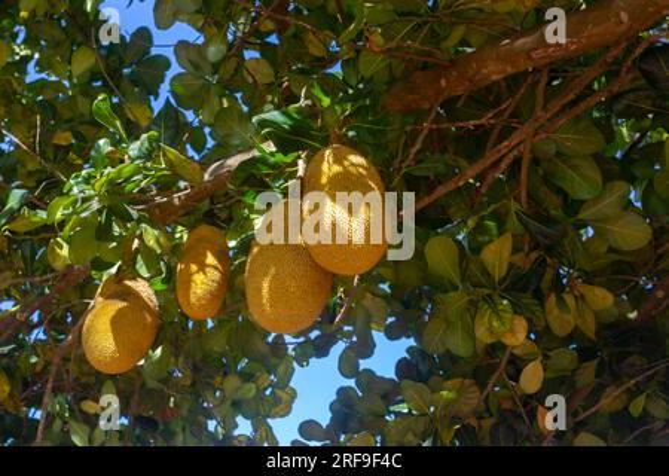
Question: The jackfruit @ <353, 222> to the twig @ <522, 131>, how far?
a) 0.67 meters
b) 0.33 meters
Answer: a

Question: Which is further into the scene, the jackfruit @ <353, 222> or the green leaf @ <451, 326>?
a) the jackfruit
b) the green leaf
Answer: b

Question: Before I do anything, I need to know how wide the jackfruit @ <353, 222> is.
a) 0.19 meters
b) 1.09 meters
c) 0.34 meters
d) 0.61 meters
Answer: a

